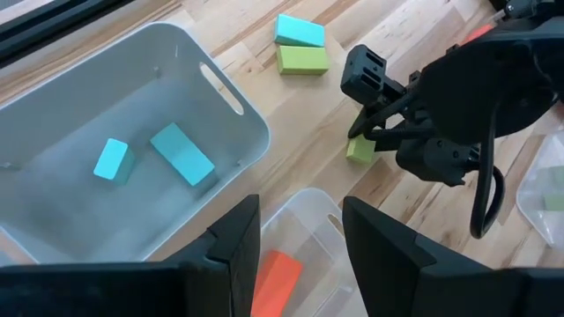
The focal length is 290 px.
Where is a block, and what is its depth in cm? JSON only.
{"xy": [171, 142], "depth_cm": 27.7}
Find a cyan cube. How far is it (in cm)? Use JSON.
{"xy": [116, 161], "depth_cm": 21.9}
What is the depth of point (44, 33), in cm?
26.1
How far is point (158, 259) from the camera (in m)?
0.273
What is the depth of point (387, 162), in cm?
38.1
